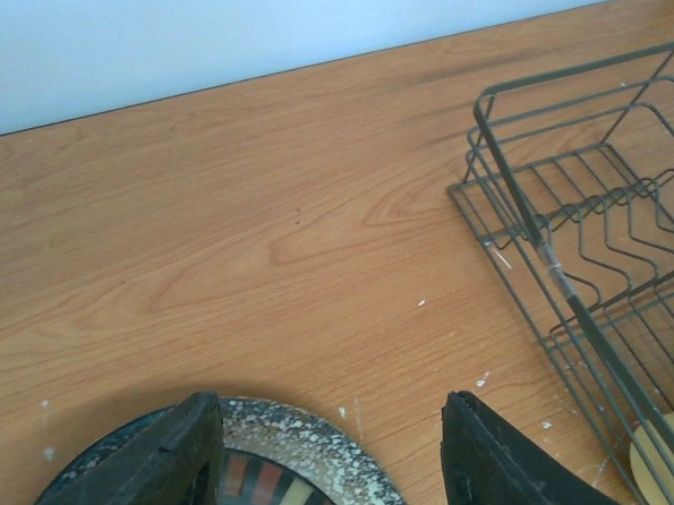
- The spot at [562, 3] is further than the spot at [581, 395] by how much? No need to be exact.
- Around 22cm.
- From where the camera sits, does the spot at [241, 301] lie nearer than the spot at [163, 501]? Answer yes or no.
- No.
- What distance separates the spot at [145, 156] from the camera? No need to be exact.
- Around 41cm.
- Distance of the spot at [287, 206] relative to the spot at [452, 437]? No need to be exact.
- Around 33cm.
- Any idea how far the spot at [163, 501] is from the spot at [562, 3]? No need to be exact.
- Around 71cm.
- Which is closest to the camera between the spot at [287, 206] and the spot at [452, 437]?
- The spot at [452, 437].
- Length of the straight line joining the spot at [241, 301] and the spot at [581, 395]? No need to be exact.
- Around 29cm.
